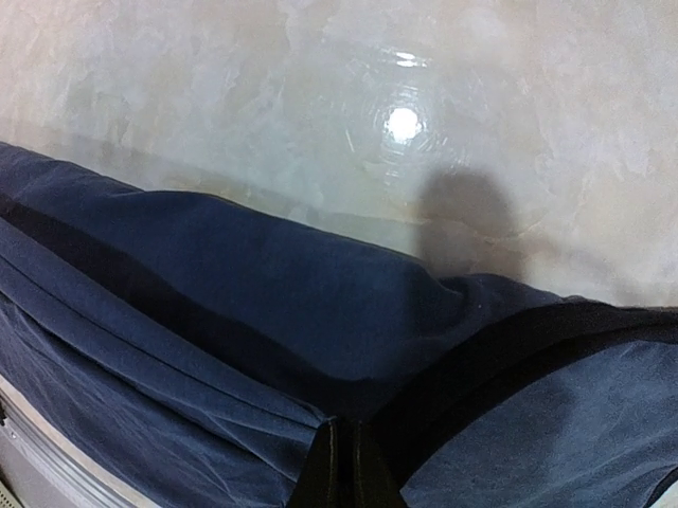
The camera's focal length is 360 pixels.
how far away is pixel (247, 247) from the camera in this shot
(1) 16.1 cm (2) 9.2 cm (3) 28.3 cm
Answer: 1
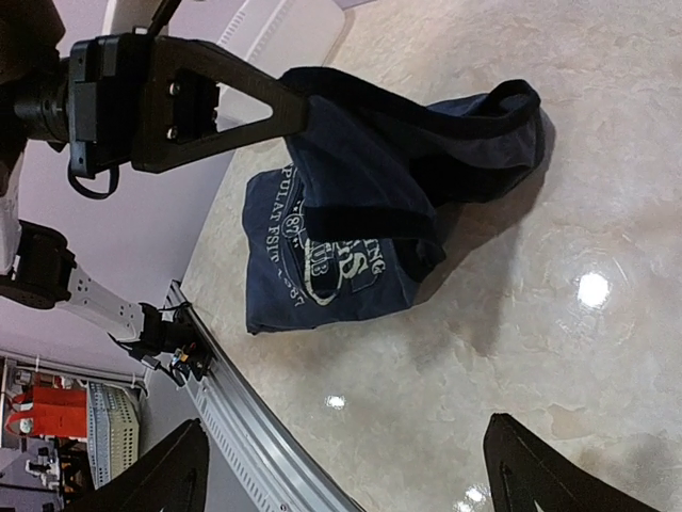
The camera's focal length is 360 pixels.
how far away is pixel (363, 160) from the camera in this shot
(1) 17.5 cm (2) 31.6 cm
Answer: 1
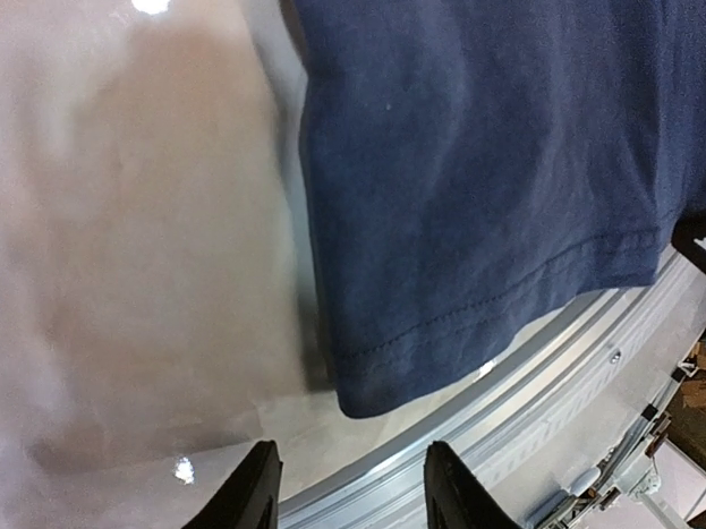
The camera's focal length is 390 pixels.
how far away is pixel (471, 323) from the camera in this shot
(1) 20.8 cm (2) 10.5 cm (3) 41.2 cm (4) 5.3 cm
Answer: 2
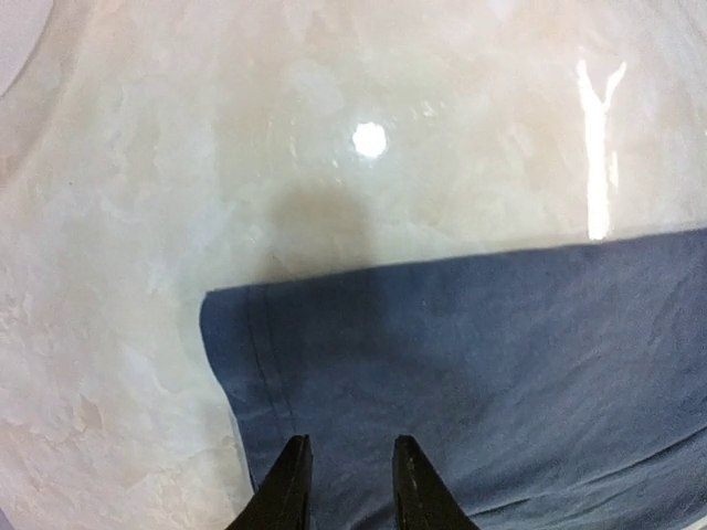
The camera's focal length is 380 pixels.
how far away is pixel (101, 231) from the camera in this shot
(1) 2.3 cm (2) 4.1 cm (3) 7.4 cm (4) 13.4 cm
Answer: 4
